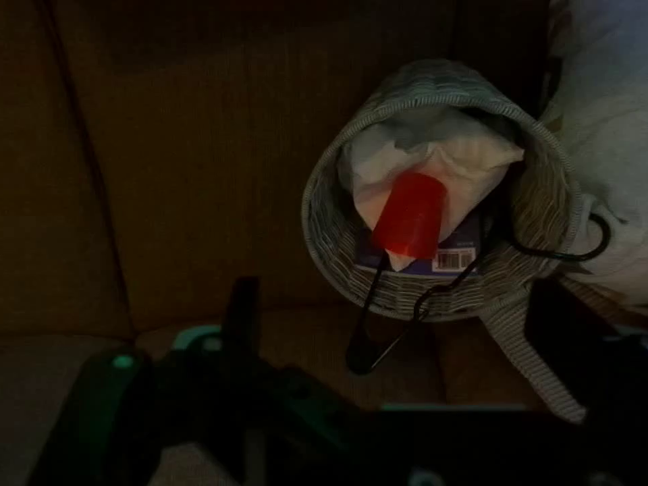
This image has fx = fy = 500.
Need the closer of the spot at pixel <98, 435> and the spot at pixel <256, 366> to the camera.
The spot at pixel <98, 435> is the nearer one.
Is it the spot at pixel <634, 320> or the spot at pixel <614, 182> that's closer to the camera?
the spot at pixel <614, 182>
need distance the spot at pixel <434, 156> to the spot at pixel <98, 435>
Roughly 20.8 inches.
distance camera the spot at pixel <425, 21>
Approximately 25.0 inches.
